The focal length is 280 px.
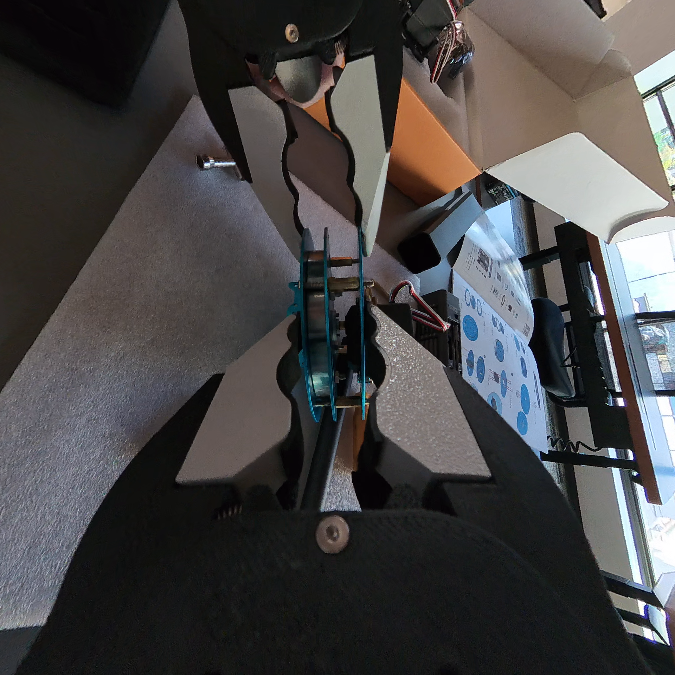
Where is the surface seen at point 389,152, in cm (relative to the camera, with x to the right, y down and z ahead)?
(2.9, -10.4, 15.9)

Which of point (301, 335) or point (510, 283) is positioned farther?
point (510, 283)

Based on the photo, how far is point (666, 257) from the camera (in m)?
2.567

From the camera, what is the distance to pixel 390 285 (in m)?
0.320

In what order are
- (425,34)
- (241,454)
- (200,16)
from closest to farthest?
(241,454), (200,16), (425,34)

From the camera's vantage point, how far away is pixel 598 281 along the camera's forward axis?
3.472 ft

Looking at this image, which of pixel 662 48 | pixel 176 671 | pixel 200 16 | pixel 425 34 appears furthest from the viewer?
pixel 662 48

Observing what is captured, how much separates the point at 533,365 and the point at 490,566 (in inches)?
23.66

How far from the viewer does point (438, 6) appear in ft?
0.906

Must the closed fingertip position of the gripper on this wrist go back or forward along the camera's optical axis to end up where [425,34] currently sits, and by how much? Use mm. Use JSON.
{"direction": "forward", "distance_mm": 145}

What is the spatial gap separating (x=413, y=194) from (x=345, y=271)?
19.2 centimetres

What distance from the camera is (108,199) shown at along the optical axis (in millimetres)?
167

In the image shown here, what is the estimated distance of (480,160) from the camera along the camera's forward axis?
351mm

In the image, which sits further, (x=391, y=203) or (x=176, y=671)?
(x=391, y=203)

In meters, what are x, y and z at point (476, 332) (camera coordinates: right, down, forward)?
(0.211, -0.008, 0.429)

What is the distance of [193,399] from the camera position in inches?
3.29

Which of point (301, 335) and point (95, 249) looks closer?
point (301, 335)

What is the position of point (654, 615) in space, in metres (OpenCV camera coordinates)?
(1.307, 1.144, 1.167)

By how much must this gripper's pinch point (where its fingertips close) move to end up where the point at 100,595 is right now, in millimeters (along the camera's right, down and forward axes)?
(-37, 55, -107)

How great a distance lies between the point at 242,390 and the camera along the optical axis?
87mm

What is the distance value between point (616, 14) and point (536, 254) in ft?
12.467

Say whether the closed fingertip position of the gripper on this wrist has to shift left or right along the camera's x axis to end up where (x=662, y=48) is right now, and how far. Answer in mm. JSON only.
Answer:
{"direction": "right", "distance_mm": 3043}

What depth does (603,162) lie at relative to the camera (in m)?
0.319

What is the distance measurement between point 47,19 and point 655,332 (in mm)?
3722

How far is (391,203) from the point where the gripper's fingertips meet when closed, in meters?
0.267

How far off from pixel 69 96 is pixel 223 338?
0.537 ft

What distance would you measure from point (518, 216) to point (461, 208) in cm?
340.8
